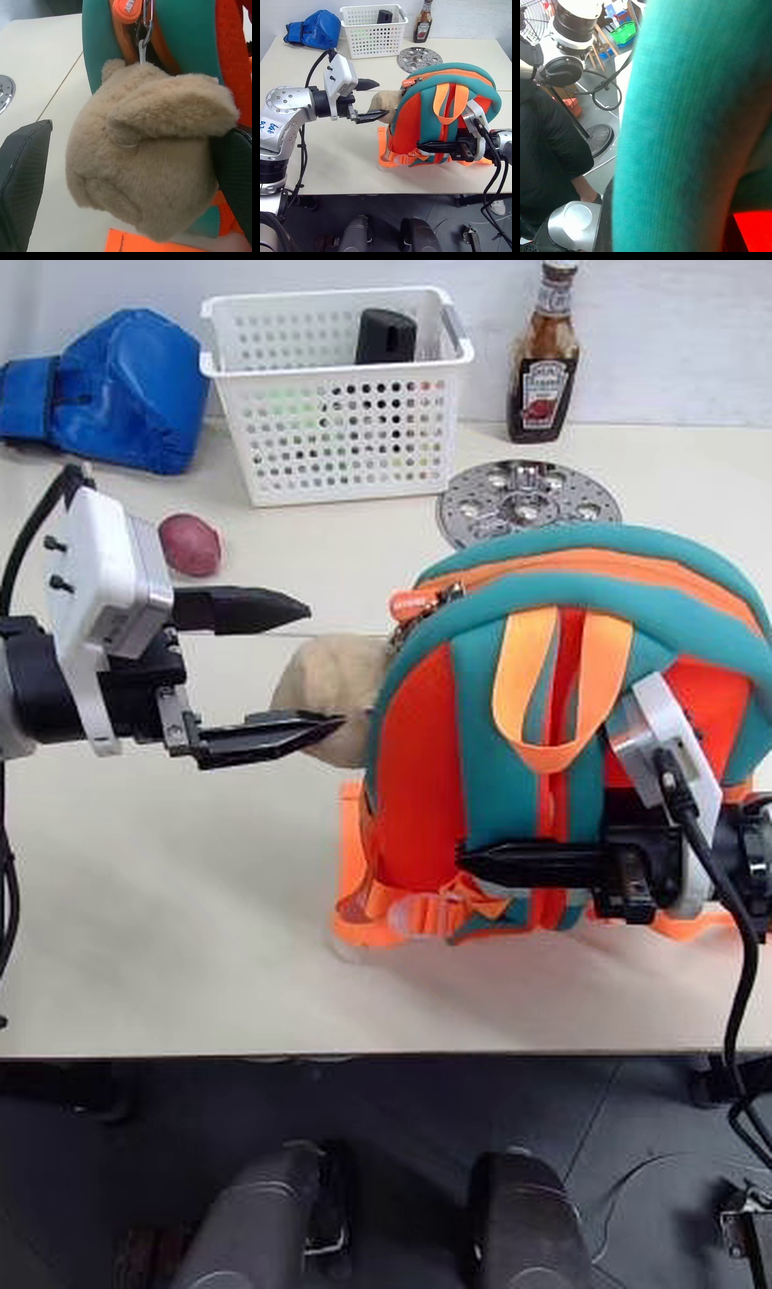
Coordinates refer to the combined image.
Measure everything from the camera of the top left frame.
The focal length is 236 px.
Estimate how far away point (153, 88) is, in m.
0.078
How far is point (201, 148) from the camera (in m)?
0.080
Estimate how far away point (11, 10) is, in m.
0.839
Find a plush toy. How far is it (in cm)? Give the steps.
Pixel: (148, 156)
Opposite edges: (73, 126), (213, 167)
Apparent size = √((213 - 73)² + (167 - 126)²) = 146 px
True size ≈ 5.3 cm
Distance from the camera = focal length × true size / apparent size = 236 × 5.3 / 146 = 8.6 cm
